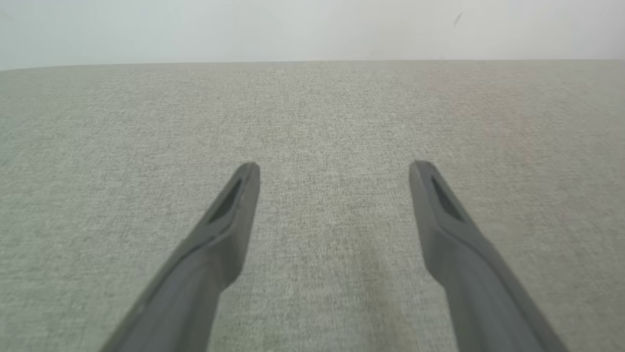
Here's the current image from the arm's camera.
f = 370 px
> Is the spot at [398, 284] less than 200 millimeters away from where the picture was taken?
Yep.
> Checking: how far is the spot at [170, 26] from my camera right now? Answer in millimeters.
Approx. 462 millimeters.
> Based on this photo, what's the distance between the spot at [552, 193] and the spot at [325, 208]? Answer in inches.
Approx. 4.6 inches.
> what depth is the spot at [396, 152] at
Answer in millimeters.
Approx. 205 millimeters.
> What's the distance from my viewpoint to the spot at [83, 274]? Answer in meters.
Approx. 0.147 meters.
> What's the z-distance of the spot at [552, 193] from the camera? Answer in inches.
Approx. 7.1 inches.
